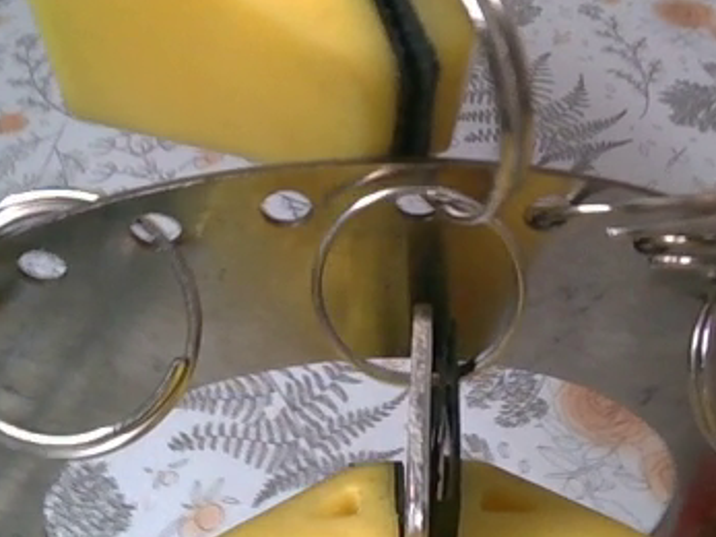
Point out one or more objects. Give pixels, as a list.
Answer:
- small silver split ring (475, 38)
- keyring (190, 308)

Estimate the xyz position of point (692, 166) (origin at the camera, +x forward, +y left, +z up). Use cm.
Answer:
(42.7, -18.3, 5.6)

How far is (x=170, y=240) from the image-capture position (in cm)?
7.9

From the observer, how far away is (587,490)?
311mm

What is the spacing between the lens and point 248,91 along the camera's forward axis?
0.217 ft

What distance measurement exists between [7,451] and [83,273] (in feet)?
0.105

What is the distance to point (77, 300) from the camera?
0.276 feet

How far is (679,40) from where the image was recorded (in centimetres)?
51.0

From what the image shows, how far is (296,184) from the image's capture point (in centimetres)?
7.3

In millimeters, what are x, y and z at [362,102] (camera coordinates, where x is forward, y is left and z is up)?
(61, 0, 13)

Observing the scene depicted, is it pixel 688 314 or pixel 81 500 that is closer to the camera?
pixel 688 314

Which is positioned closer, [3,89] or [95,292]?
[95,292]

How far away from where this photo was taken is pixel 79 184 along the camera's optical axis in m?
0.451

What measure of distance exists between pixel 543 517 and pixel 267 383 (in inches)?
11.20

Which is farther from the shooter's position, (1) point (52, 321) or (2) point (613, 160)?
(2) point (613, 160)

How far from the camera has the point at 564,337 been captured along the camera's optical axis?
91mm

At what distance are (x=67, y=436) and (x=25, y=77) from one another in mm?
486

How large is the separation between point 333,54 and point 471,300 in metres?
0.035
